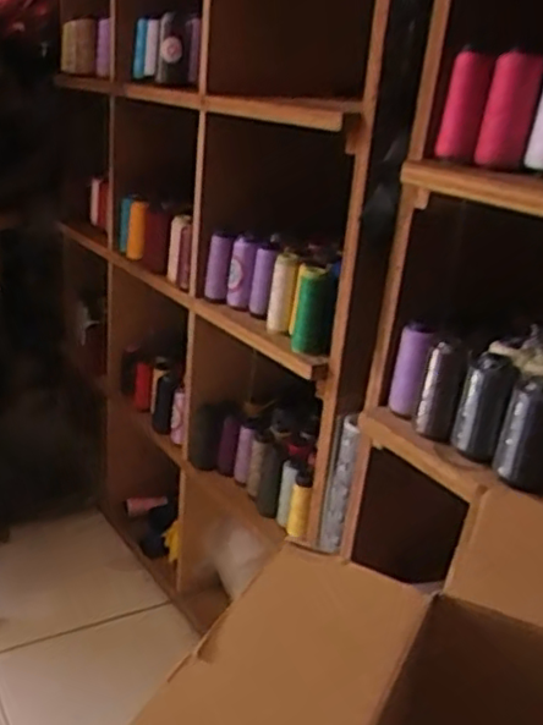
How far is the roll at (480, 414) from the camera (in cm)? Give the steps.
Endpoints: (498, 355), (466, 458)
Real size: about 11.2 cm
Size in the image = sqrt((498 - 466)^2 + (458 - 355)^2) = 108 px
Focal length: about 750 px
Distance from the camera = focal length * real size / size in the image = 750 * 11.2 / 108 = 77.8 cm
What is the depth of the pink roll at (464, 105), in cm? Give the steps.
Endpoints: (476, 51), (451, 160)
Real size: about 11.0 cm
Size in the image = sqrt((476 - 451)^2 + (160 - 51)^2) = 112 px
Distance from the camera = focal length * real size / size in the image = 750 * 11.0 / 112 = 73.7 cm
